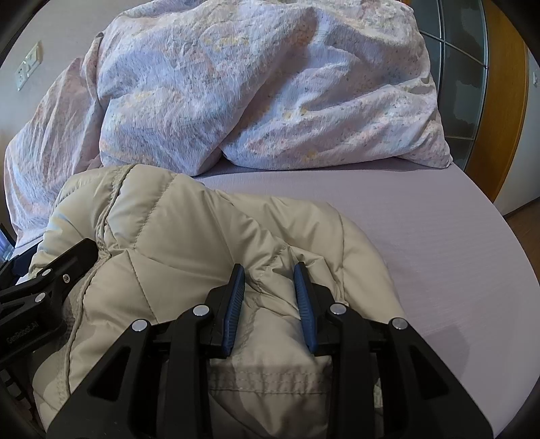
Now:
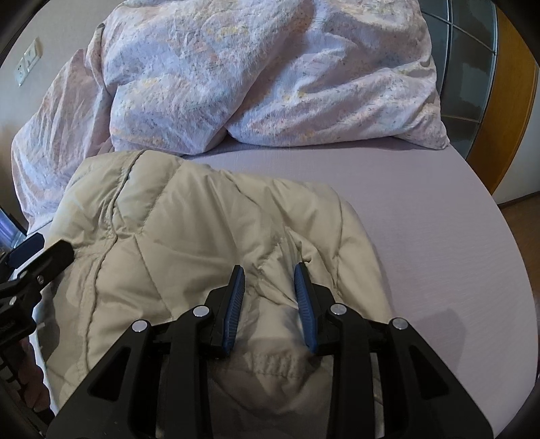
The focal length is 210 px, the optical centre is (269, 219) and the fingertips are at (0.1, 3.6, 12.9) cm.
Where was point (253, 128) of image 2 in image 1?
[251, 149]
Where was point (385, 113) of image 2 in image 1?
[390, 131]
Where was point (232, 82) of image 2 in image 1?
[229, 96]
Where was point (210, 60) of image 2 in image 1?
[207, 72]
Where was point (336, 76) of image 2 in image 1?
[340, 92]
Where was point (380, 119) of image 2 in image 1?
[385, 138]
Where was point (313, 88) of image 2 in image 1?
[315, 105]
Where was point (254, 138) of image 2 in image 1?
[252, 160]
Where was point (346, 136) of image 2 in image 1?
[351, 158]
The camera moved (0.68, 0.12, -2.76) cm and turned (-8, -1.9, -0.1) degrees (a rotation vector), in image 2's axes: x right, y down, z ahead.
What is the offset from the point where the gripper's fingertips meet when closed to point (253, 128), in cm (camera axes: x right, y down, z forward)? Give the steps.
Same point in image 1: (251, 149)
Lens distortion: too large to triangulate
Depth by eye ≈ 26.5 cm
Right of the camera ≈ -2.2 cm
Down from the camera ≈ -12.4 cm
Offset = (right, down, depth) - fingertips = (-2.2, -12.4, 26.5) - (0.1, 3.6, 12.9) = (-2.3, -16.0, 13.6) cm
Between the fingers? no
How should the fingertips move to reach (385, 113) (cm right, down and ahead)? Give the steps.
Same point in image 1: (390, 131)
Lens distortion: noticeable, but triangulation still works here
Corrected for the turn = (390, 131) rotated by (8, 1.9, 0.1) degrees = (409, 92)
Shift in x = 409 - 385 = 24 px
Pixels from centre = 409 - 269 = 140 px
Depth = (focal length * move right - pixels from centre * move ahead) / shift = (210 * 0.68 - 140 * (-2.76)) / 24 = (142.8 - (-386.4)) / 24 = 529.2 / 24 = 22.1 cm
Right of the camera ≈ 15.3 cm
Down from the camera ≈ -14.2 cm
Offset = (right, down, depth) - fingertips = (15.3, -14.2, 22.1) - (0.1, 3.6, 12.9) = (15.2, -17.8, 9.2) cm
Between the fingers? no
